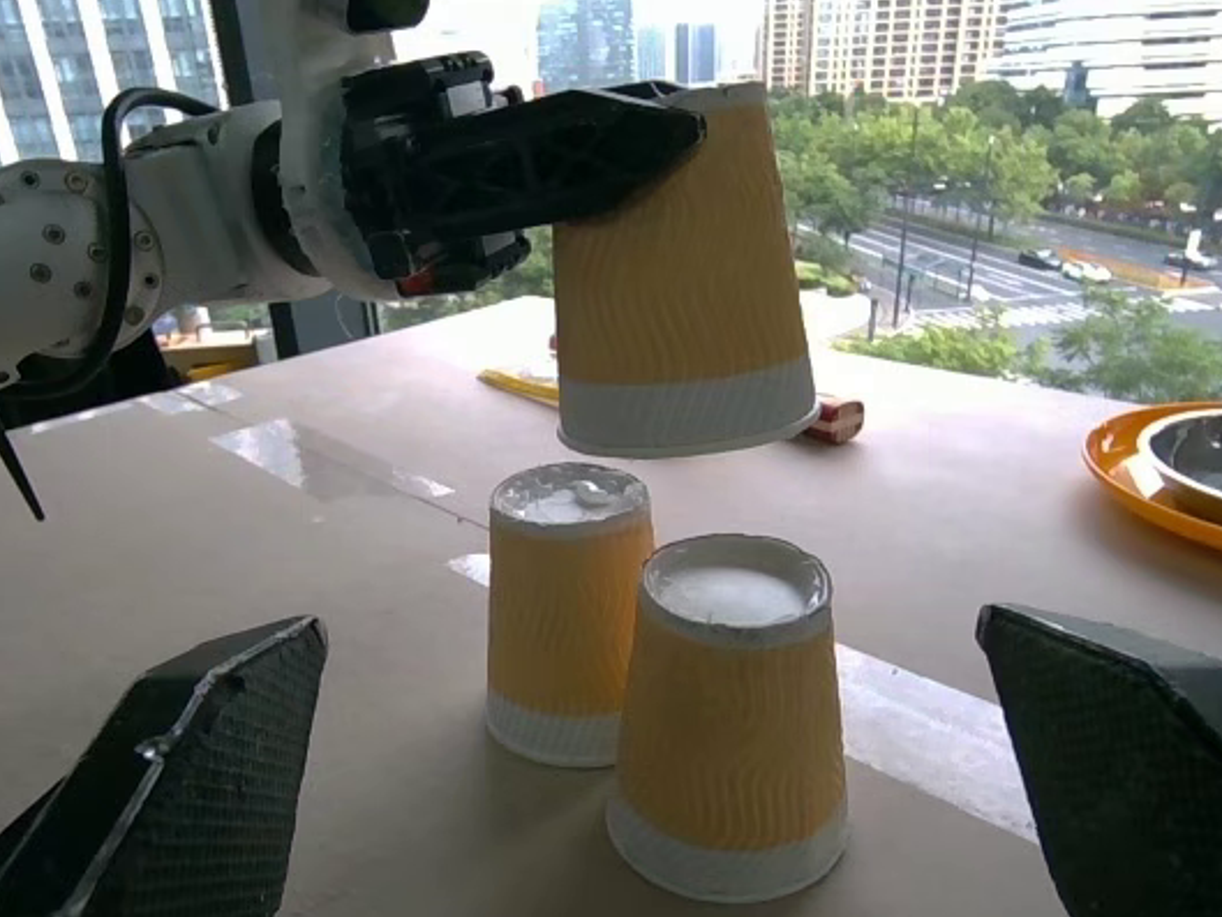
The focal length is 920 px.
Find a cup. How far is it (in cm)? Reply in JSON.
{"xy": [728, 807], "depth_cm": 24.8}
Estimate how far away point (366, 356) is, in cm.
77.7
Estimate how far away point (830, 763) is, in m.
0.255
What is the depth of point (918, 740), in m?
0.304
